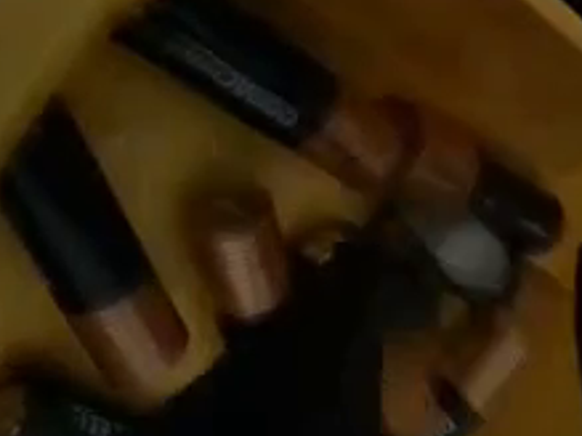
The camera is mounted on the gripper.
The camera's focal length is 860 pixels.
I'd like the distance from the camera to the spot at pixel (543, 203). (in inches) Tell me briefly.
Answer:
The camera is 5.3in from the spot at pixel (543, 203).
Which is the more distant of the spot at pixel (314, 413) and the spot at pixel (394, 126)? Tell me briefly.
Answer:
It's the spot at pixel (394, 126).
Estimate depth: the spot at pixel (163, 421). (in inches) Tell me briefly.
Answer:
2.6in or so.
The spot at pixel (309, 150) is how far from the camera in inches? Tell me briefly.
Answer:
The depth is 5.1in.
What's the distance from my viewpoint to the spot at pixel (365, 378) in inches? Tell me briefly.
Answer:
3.4in or so.
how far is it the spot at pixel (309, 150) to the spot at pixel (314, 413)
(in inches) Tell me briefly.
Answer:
~2.6in
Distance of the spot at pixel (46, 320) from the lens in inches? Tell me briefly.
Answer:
Estimated at 5.2in.
